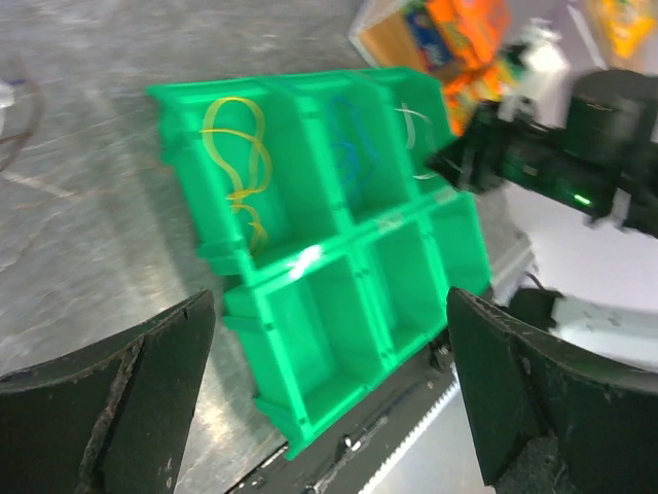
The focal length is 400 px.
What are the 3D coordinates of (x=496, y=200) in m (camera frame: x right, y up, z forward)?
(0.308, 0.092, 0.771)

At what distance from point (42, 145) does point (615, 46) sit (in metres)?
0.572

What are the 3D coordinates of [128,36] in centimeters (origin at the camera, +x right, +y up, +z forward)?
(-18.2, 18.5, 34.9)

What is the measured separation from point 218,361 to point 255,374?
0.038 metres

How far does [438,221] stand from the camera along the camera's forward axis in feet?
1.936

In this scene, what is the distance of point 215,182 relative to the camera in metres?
0.309

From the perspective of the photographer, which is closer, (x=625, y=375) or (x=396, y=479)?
(x=625, y=375)

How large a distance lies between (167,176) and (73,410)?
0.325 m

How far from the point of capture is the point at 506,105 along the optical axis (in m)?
0.400

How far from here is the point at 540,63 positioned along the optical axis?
0.367 meters

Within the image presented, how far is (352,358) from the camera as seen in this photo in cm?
44.5

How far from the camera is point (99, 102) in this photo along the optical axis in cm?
33.0

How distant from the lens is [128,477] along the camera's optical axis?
87 millimetres

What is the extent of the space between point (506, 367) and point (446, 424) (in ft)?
1.871

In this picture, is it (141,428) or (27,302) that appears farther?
(27,302)

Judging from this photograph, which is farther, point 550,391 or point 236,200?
point 236,200

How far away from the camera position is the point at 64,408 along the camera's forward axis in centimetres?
6.7

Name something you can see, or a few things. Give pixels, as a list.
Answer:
- blue cable (350, 154)
- thin dark strand (39, 108)
- yellow cable (242, 154)
